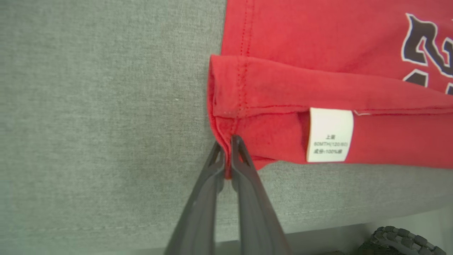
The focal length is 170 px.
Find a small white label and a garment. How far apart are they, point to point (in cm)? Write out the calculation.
Small white label: pixel (331, 120), depth ≈ 9.4 cm
Garment: pixel (354, 55), depth ≈ 11.2 cm
Offset across the image ≈ 5.3 cm
Depth offset = 11.2 - 9.4 = 1.8 cm
Distance = sqrt(offset across the image^2 + depth offset^2) = sqrt(5.3^2 + 1.8^2) = 5.6 cm
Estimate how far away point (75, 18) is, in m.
0.088
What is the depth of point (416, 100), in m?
0.104
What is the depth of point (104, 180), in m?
0.091
